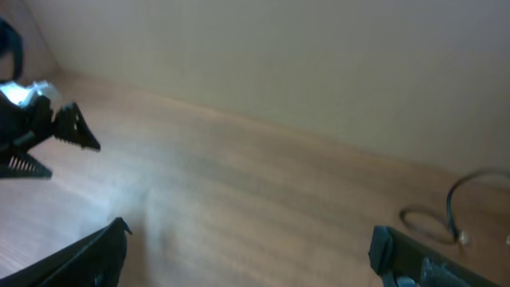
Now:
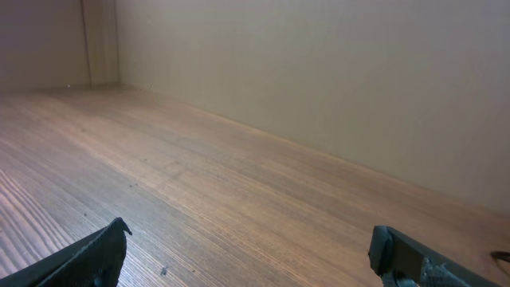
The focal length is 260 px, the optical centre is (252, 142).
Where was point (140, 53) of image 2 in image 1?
[68, 37]
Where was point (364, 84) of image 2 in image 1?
[303, 65]
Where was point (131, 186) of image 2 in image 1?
[107, 217]
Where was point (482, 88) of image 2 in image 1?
[406, 67]
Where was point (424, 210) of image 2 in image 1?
[358, 177]
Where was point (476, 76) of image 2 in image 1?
[400, 56]
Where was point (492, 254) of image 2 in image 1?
[402, 211]
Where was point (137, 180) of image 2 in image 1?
[111, 209]
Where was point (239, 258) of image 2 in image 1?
[208, 269]
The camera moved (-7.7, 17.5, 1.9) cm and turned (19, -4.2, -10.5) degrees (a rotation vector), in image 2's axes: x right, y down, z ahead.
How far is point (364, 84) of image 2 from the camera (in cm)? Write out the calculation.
Same point in image 1: (303, 65)
Lens distortion: small
With the camera's turn undone = (303, 65) rotated by (-19, 4.2, 10.5) degrees = (326, 164)
Disparity in y = 164 - 84 = 80 px
Pixels from centre = 164 - 142 = 22 px
Depth = (focal length * move down - pixels from centre * move ahead) / disparity = (260 * 17.5 - 22 * 1.9) / 80 = (4550 - 41.8) / 80 = 4508.2 / 80 = 56.4 cm
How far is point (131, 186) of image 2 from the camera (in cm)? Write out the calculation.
Same point in image 1: (107, 217)
Lens distortion: small
With the camera's turn undone = (107, 217) rotated by (-19, 4.2, 10.5) degrees = (92, 287)
Disparity in y = 287 - 186 = 101 px
Pixels from centre = 287 - 142 = 145 px
Depth = (focal length * move down - pixels from centre * move ahead) / disparity = (260 * 17.5 - 145 * 1.9) / 101 = (4550 - 275.5) / 101 = 4274.5 / 101 = 42.3 cm
